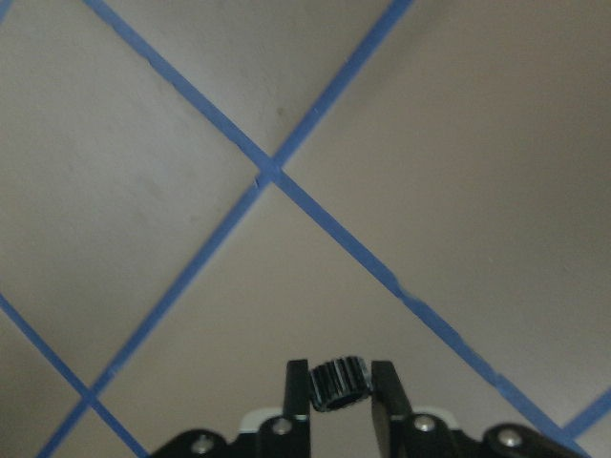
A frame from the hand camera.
**Question:** Figure out the depth difference between point (91, 222) and the closer small black toothed bearing gear located at (341, 385)
No need to be exact.
**Answer:** Subtracting the depth of the small black toothed bearing gear located at (341, 385) from that of point (91, 222) gives 20 centimeters.

**Question:** farther from camera: point (572, 141) than point (247, 309)? Reply YES or NO.
**Answer:** NO

**Question:** How far apart, point to point, are point (138, 63) and the small black toothed bearing gear located at (341, 385)? No need to be exact.
**Answer:** The distance of point (138, 63) from the small black toothed bearing gear located at (341, 385) is about 27 centimeters.

**Question:** I'd like the distance from the camera to point (225, 212). No need to be exact.
**Answer:** By my estimate, point (225, 212) is 31 centimeters from the camera.

**Question:** Camera-to-point (190, 286) range? No need to be exact.
**Answer:** Point (190, 286) is at a depth of 32 centimeters.

**Question:** Depth of point (138, 63) from the viewer? No need to be exact.
**Answer:** The distance between the lens and point (138, 63) is 31 centimeters.

